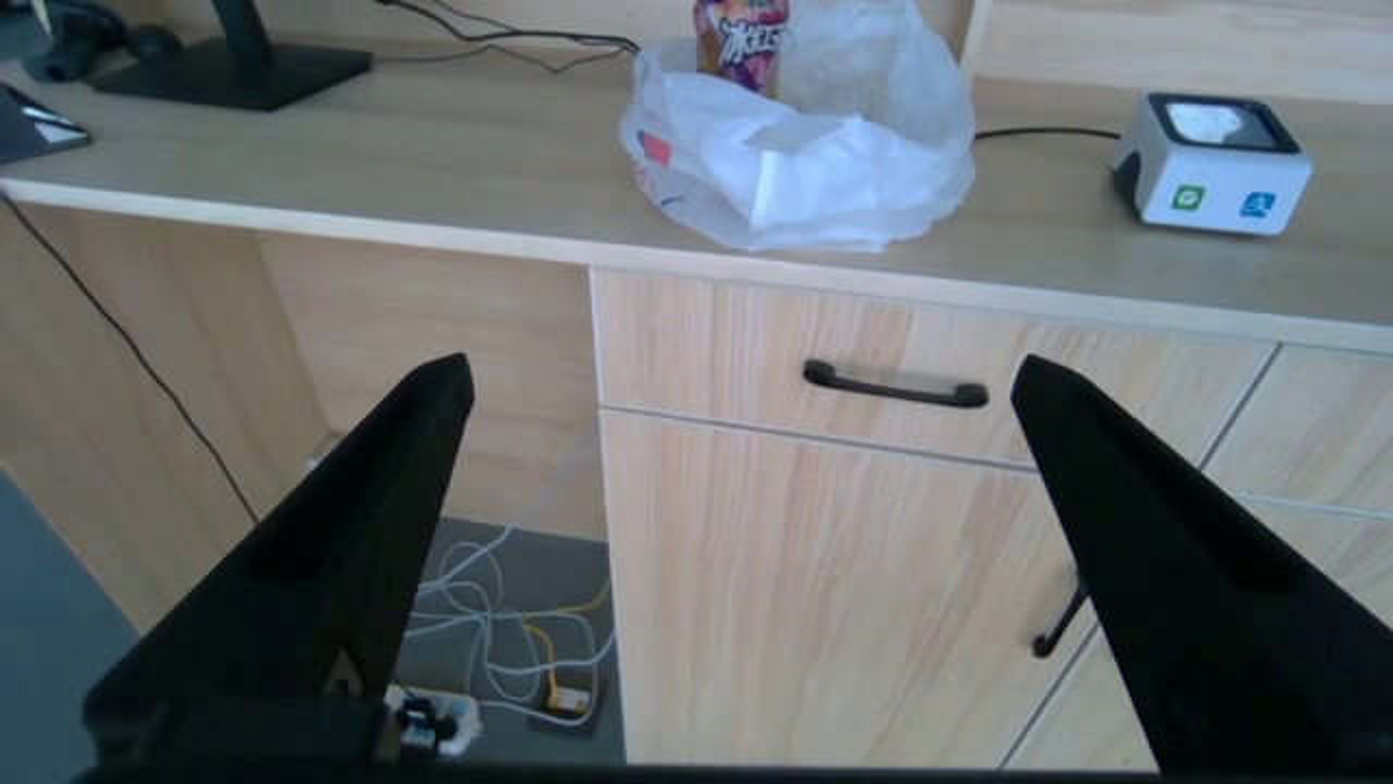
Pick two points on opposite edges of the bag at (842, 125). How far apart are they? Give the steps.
Physical span ≈ 22.3 cm
Opposite edges: (621, 125), (974, 125)
Span in pixels = 974 − 621 = 353 px
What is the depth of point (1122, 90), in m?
0.710
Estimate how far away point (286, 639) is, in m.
0.071
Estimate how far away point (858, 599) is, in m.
0.612
